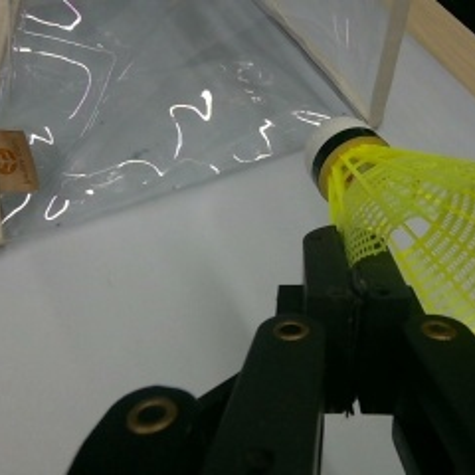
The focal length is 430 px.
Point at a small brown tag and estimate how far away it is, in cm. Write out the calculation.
Location: (16, 181)
Endpoints: (11, 131), (17, 190)
Apparent size = sqrt((17 - 11)^2 + (190 - 131)^2) = 59 px
Real size ≈ 2.9 cm
Distance = focal length * real size / apparent size = 430 * 2.9 / 59 = 21.1 cm
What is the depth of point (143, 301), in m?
0.216
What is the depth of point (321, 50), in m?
0.336
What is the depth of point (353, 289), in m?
0.081
